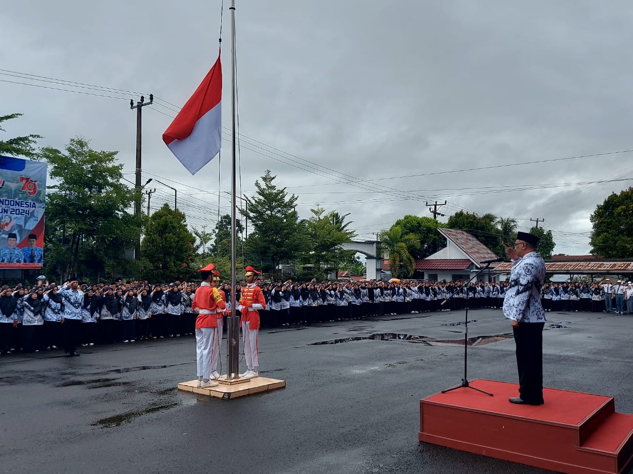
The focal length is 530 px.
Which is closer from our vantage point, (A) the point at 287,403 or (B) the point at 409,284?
(A) the point at 287,403

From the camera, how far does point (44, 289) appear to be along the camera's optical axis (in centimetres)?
1418

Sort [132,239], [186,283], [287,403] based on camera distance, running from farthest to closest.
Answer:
[132,239] > [186,283] > [287,403]

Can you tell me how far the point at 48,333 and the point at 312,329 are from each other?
29.5ft

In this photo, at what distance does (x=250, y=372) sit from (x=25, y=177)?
1375 cm

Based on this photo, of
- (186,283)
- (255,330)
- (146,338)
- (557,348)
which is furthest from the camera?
(186,283)

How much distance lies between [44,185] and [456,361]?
51.4ft

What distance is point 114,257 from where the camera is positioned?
78.5 feet

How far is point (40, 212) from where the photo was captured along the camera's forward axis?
61.9ft

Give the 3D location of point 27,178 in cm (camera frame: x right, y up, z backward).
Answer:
(-1024, 207, -1858)

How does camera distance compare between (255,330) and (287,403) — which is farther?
(255,330)

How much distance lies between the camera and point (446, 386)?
886 centimetres

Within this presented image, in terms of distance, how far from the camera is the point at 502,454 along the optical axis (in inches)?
213

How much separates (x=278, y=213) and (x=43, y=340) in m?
20.0

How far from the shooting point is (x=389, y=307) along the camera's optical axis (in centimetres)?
2849

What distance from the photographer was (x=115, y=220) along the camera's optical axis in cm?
2348

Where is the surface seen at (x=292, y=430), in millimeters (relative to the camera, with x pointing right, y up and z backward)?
(-292, -2347, -6393)

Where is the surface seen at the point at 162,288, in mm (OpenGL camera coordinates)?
(-5233, -1756, -17850)

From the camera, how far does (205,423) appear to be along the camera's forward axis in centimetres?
672

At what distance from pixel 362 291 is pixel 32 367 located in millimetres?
17176

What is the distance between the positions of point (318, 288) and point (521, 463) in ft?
60.6

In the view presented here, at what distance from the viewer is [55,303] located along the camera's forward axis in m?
13.6
